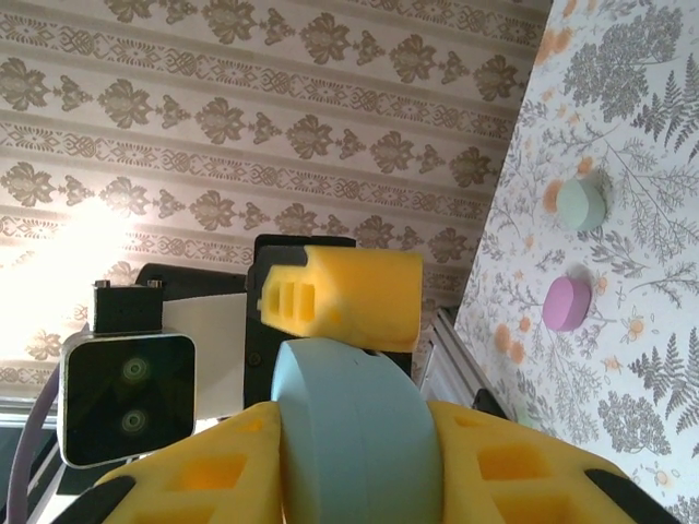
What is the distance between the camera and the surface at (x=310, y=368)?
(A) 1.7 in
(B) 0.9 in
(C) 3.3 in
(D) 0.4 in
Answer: (C)
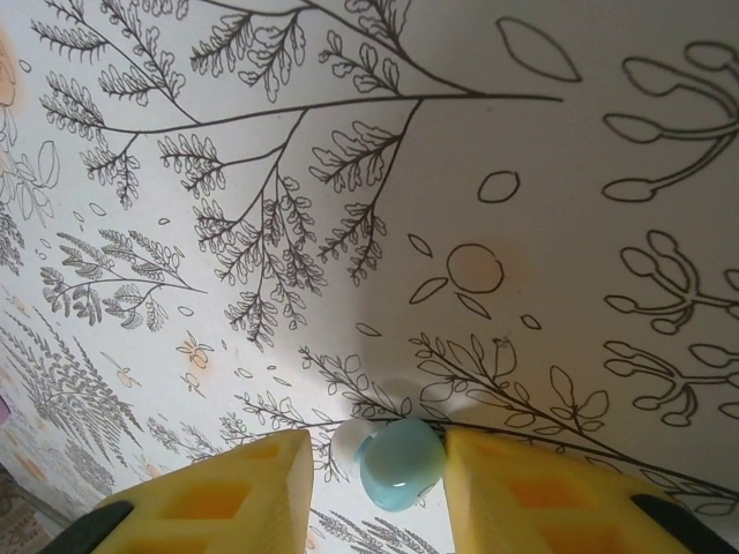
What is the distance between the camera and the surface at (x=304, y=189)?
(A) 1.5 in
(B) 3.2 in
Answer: (B)
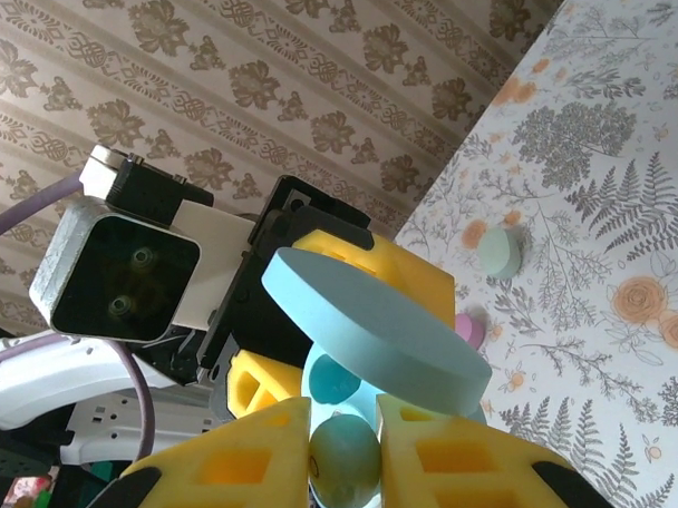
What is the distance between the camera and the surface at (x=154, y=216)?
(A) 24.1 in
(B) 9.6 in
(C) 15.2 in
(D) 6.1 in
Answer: (D)
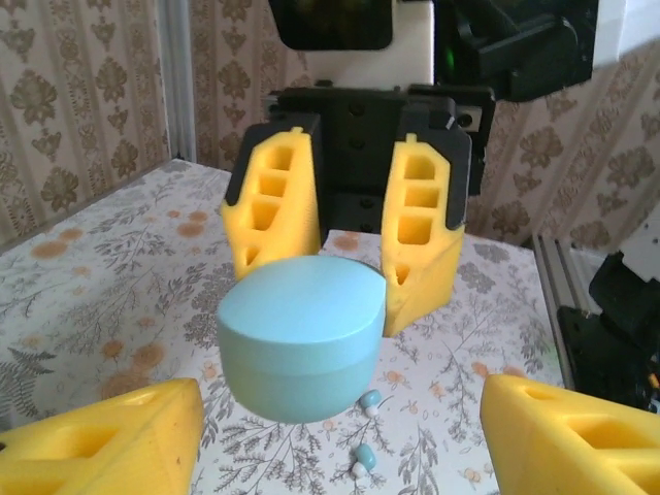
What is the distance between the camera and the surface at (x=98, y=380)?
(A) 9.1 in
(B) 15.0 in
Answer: (B)
